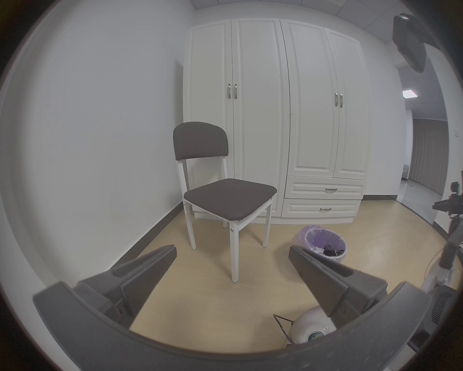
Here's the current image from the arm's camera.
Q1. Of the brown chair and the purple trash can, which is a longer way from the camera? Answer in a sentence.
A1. Given the brown chair and the purple trash can, the farther one from the lens is the purple trash can.

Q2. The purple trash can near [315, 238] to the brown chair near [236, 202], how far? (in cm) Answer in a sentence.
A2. A straight line from the purple trash can near [315, 238] to the brown chair near [236, 202] would be 50.6cm long.

